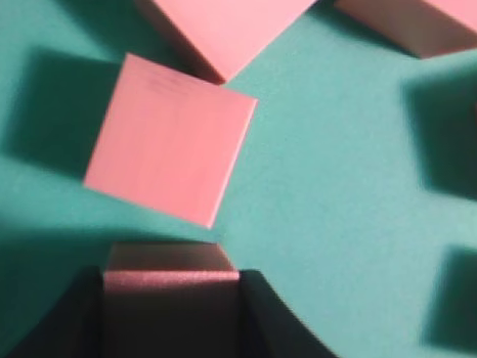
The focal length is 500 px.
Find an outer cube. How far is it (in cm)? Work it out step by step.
Position in the image: (171, 294)
Opposite edges: (104, 323), (237, 323)
Span in pixels = 237 - 104 = 133 px
Actual span ≈ 2.9 cm
Depth = focal length · actual span / span in pixels = 500 · 2.9 / 133 = 10.9 cm
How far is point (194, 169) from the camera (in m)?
0.11
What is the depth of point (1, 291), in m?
0.14
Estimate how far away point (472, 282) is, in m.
0.14
